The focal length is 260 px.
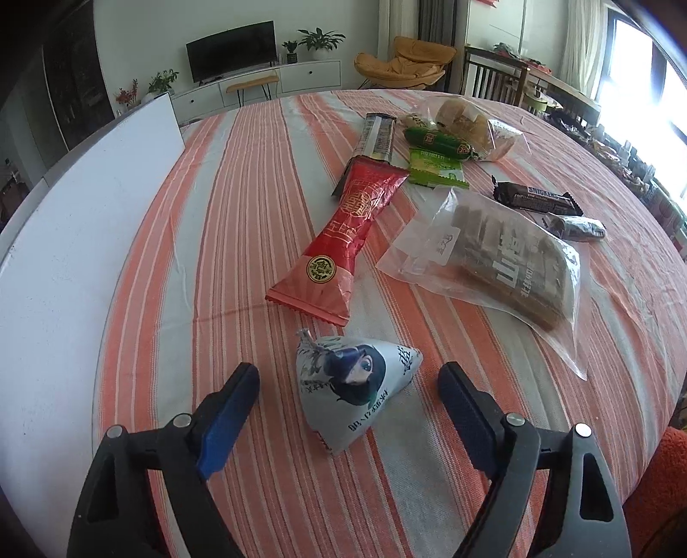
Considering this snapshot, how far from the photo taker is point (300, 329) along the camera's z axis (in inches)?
5.22

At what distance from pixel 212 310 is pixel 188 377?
42 millimetres

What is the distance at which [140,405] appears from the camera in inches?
4.10

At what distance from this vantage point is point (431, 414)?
106 mm

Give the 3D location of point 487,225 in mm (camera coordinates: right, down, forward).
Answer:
(87, -43, 143)

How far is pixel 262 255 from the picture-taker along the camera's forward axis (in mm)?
162

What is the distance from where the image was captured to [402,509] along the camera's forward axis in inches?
3.23

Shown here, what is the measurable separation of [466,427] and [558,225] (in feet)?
0.642

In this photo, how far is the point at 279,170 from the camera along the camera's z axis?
0.736 ft

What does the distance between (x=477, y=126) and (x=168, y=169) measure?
0.355 meters

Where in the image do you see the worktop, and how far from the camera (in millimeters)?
[257, 214], 186 millimeters

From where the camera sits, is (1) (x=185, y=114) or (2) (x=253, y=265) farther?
(1) (x=185, y=114)

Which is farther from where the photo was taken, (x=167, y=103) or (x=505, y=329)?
(x=167, y=103)

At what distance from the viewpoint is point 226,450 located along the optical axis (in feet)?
0.240

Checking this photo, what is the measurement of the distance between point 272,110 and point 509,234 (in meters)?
0.423

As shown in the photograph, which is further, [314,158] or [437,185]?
[314,158]

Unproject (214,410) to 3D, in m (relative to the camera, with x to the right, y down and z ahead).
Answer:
(-0.045, 0.039, 0.075)

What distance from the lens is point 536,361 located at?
4.58 inches
